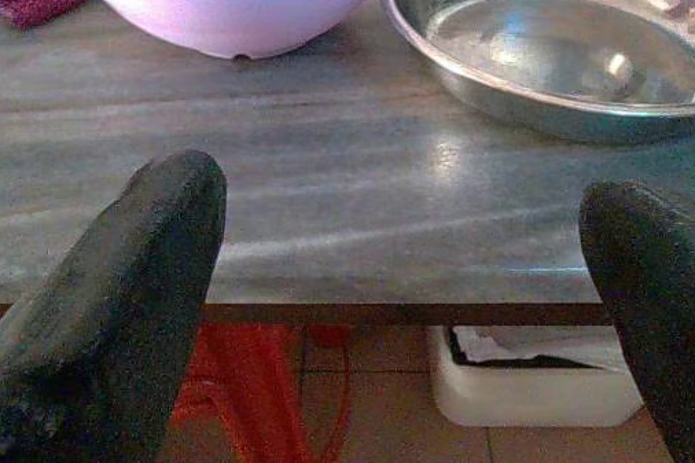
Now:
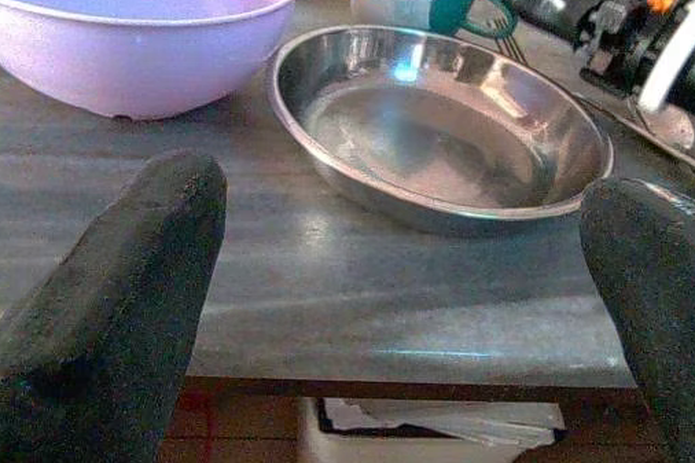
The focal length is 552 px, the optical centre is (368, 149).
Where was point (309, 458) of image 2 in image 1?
[445, 389]
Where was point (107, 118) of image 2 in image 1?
[227, 60]
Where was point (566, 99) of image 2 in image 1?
out of view
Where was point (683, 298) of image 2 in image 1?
on the gripper
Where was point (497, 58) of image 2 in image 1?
out of view
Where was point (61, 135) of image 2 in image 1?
[187, 80]
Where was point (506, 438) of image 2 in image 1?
hidden
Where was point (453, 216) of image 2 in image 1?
[612, 118]
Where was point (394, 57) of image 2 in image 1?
out of view
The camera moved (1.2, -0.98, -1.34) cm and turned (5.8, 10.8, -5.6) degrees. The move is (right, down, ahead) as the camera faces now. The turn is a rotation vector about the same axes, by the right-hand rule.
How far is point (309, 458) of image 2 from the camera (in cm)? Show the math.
In image 1: (445, 389)
Lens distortion: small
Corrected for the turn = (445, 389) rotated by (-5.8, -10.8, 5.6) degrees = (314, 459)
Parallax in x = 314 - 309 = 5 px, too small to triangulate
Estimated depth ≈ 71.5 cm
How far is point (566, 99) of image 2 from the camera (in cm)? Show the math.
In image 1: out of view, so can't triangulate
Estimated depth ≈ 28.9 cm
